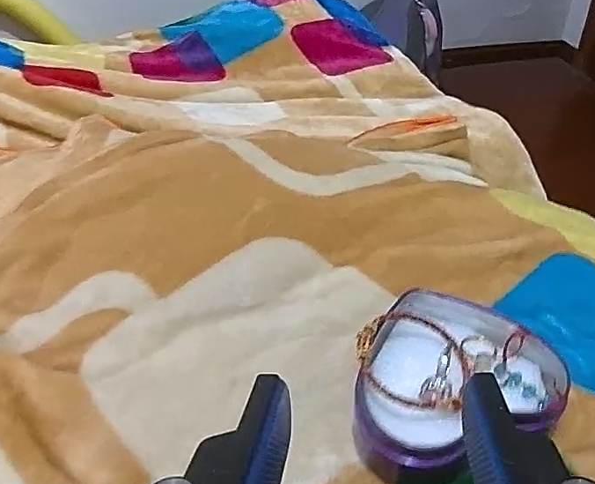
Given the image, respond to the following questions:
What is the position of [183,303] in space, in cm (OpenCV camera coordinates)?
(-6.5, 3.4, 30.2)

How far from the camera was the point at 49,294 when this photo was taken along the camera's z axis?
299mm

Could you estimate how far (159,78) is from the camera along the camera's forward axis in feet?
2.202

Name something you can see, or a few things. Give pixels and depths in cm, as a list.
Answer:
- patchwork fleece blanket (131, 250): 31.5 cm

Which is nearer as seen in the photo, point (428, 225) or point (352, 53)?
point (428, 225)

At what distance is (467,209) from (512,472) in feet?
1.015

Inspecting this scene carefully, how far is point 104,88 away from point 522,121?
1.412 metres

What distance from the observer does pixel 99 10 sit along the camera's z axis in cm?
124.2

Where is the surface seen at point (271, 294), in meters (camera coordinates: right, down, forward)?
(-0.015, 0.030, 0.314)

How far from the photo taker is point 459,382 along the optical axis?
24.3cm

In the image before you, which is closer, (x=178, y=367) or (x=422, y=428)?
(x=422, y=428)

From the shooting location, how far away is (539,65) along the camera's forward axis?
77.03 inches

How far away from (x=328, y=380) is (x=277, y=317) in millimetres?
49

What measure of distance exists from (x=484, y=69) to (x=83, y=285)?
6.285 feet

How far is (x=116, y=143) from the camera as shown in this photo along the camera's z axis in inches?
14.72

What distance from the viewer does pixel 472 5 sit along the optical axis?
170.2 cm

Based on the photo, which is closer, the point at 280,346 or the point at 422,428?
the point at 422,428

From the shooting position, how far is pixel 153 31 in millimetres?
738
